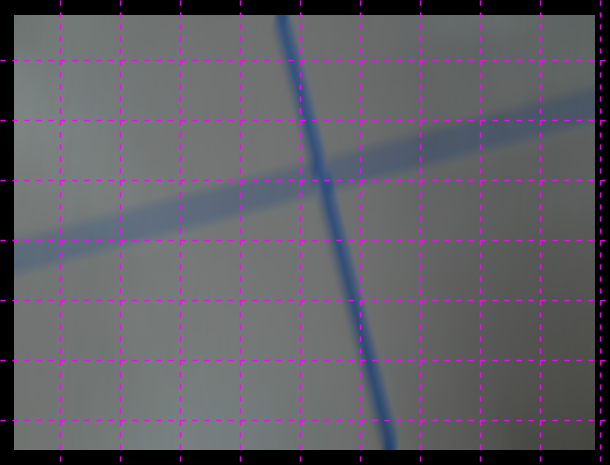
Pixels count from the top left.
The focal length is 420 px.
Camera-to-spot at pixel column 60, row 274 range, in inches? 14.7 in
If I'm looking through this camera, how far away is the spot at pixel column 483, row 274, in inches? 13.8 in
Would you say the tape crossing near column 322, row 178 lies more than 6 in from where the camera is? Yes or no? Yes
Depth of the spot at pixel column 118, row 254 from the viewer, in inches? 14.6 in
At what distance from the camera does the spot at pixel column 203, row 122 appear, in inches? 14.3 in
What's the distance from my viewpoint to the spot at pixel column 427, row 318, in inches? 13.9 in
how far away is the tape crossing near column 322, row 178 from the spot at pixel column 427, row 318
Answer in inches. 5.8 in
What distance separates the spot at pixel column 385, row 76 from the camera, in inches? 14.0 in
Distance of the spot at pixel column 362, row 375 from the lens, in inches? 14.1 in
